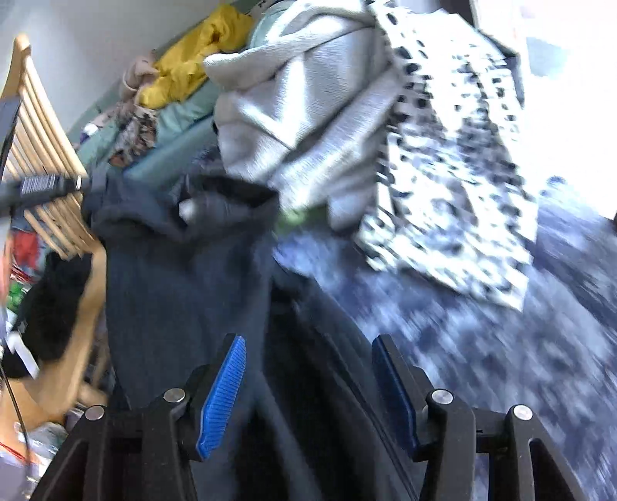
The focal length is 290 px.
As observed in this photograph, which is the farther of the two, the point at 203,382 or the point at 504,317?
the point at 504,317

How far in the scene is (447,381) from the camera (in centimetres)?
17.4

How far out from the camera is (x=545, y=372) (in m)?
0.142

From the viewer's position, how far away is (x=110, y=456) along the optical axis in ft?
0.136

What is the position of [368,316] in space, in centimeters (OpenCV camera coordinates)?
(4.6, 4.2, 22.6)

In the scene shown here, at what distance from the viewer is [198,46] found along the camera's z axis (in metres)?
0.649

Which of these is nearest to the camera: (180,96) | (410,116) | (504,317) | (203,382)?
(203,382)

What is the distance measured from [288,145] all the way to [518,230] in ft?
0.759

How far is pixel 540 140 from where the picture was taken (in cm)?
23.1

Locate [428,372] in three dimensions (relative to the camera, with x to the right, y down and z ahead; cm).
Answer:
(8.4, 7.7, 18.3)

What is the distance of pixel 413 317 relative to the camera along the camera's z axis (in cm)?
21.0

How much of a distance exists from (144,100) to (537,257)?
113.7 cm

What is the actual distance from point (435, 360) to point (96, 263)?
1.774ft

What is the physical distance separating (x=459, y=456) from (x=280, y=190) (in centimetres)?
26.7

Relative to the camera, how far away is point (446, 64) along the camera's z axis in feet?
0.722

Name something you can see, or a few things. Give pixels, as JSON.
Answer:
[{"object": "garment", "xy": [185, 269]}]

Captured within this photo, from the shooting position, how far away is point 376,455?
0.147 m

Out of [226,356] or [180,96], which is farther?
[180,96]
